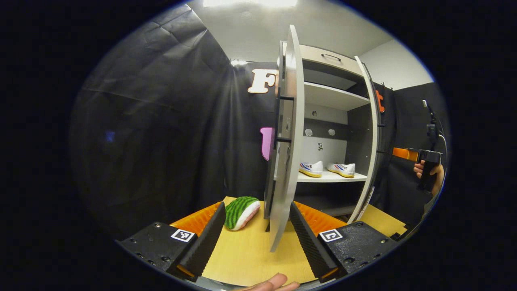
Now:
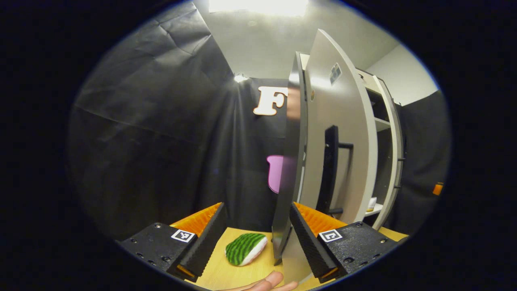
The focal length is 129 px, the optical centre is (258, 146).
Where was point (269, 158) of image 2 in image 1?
[262, 129]
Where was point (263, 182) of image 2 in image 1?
[257, 151]
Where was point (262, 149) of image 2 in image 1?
[256, 122]
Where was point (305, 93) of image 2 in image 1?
[283, 75]
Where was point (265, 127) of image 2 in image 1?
[258, 103]
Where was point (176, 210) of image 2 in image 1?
[182, 173]
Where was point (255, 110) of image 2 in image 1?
[249, 89]
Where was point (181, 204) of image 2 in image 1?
[186, 168]
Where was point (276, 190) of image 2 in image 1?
[267, 158]
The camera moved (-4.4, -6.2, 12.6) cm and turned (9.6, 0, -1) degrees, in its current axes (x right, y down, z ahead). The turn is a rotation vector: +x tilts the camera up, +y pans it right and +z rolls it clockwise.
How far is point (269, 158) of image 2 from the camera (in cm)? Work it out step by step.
Match in image 1: (262, 129)
Lens distortion: small
With the camera's turn undone = (262, 129) rotated by (-9.6, 0, 1) degrees = (262, 151)
Disparity in x = 262 - 269 = -7 px, too small to triangulate
Depth ≈ 83.2 cm
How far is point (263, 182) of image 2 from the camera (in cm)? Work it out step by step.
Match in image 1: (257, 151)
Lens distortion: too large to triangulate
Depth ≈ 86.4 cm
